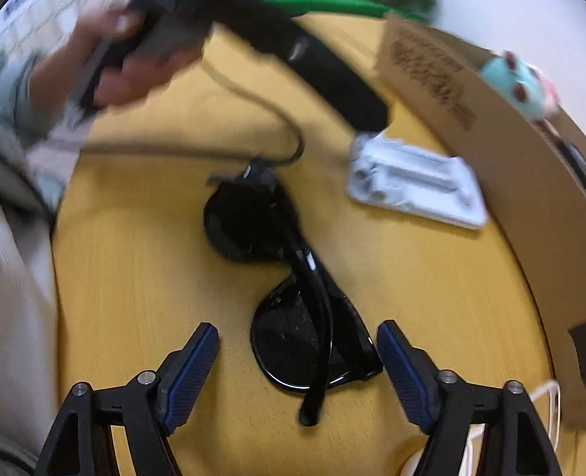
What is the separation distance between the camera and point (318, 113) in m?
0.214

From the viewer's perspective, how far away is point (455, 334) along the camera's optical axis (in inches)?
4.79

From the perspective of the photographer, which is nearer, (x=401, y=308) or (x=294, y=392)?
(x=294, y=392)

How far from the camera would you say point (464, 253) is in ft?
0.487

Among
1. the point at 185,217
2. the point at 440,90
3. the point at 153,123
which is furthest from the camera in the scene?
the point at 153,123

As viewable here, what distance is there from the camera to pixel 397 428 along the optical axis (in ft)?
0.318

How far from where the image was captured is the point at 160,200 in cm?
16.3

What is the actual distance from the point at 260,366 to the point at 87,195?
199 mm

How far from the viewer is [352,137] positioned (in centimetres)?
19.8

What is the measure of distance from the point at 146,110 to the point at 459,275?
0.328 m

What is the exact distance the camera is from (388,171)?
0.155 meters

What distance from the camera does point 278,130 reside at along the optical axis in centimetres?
20.0

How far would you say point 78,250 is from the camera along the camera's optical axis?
0.142 m

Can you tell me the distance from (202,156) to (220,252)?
3.48 inches

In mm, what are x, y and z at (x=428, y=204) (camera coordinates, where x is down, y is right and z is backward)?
(-23, 87, -149)

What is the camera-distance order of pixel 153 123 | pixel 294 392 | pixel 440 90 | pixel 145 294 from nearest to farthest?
pixel 294 392, pixel 145 294, pixel 440 90, pixel 153 123

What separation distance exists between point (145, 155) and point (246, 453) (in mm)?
226

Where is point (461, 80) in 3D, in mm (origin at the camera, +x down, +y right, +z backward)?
(-132, 136, -148)

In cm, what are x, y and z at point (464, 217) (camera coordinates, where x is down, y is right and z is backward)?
(-1.6, 11.6, -14.7)

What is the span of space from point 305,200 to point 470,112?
15.7 cm

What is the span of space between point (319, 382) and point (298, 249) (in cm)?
6.5

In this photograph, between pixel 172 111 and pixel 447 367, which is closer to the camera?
pixel 447 367

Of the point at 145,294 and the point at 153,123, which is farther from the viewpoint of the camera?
the point at 153,123
